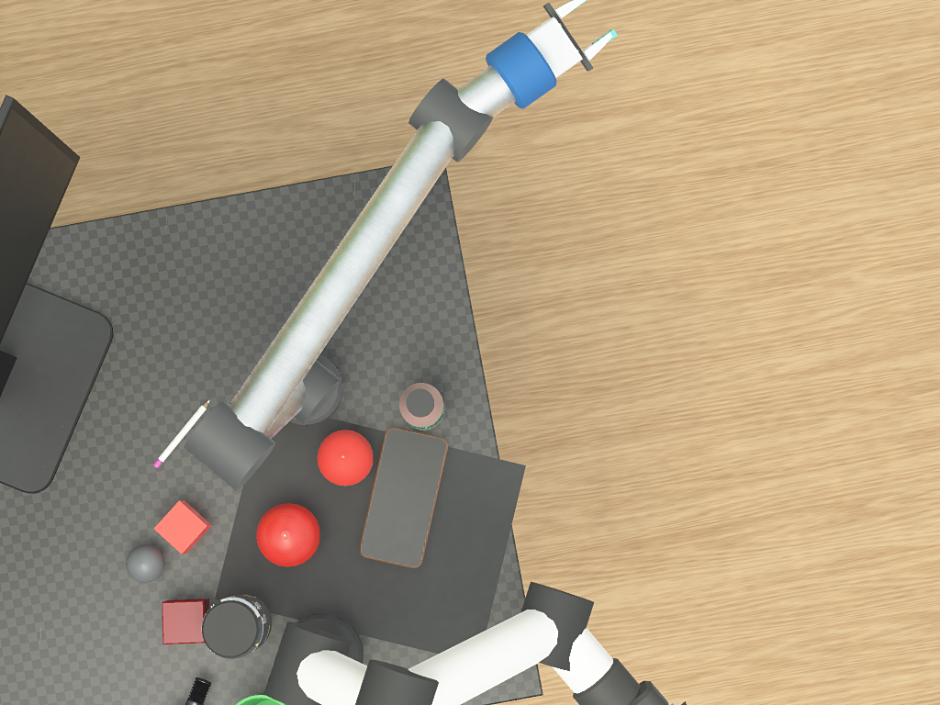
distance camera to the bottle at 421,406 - 2.16 meters
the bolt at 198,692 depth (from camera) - 2.24 meters
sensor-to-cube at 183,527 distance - 2.24 meters
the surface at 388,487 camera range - 2.27 meters
